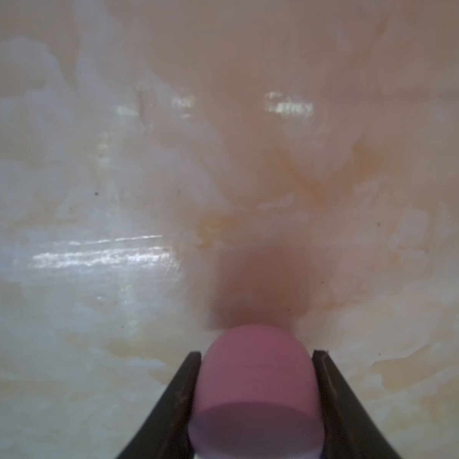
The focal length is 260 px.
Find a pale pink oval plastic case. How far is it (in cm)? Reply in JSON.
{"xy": [256, 415], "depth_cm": 6.6}
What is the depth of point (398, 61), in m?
0.07
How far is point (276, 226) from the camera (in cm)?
9.1
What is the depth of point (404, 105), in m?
0.08
